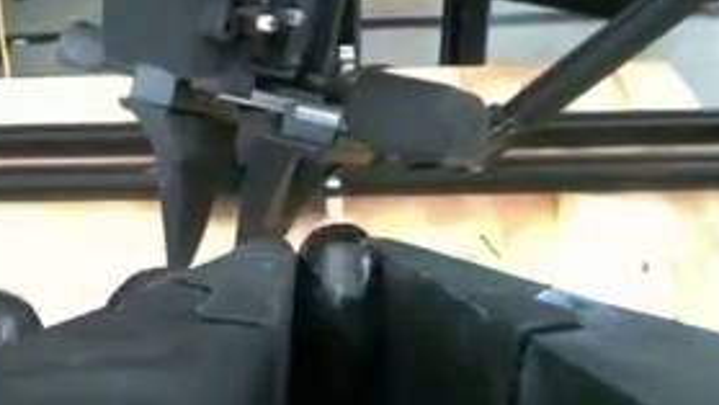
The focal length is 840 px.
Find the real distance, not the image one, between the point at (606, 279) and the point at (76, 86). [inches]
about 18.3 inches
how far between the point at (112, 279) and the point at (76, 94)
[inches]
about 9.5 inches
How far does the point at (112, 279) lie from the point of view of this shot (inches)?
about 20.8 inches
